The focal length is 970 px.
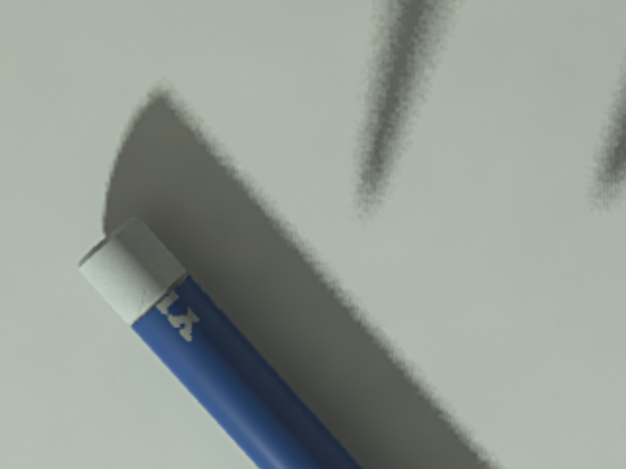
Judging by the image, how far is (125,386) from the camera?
0.611 feet

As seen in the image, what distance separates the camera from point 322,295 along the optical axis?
7.16 inches

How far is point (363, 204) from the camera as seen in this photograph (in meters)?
0.179

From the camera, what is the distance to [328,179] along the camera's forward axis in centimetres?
17.9

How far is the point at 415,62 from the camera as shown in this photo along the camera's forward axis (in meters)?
0.175

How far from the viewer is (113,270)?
16.8cm

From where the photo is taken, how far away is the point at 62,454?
0.189 m

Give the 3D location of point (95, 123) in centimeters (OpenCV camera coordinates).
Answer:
(-4.0, -2.0, 17.9)

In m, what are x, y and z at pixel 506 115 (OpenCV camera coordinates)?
(0.035, -0.022, 0.175)

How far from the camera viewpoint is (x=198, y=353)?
0.557ft
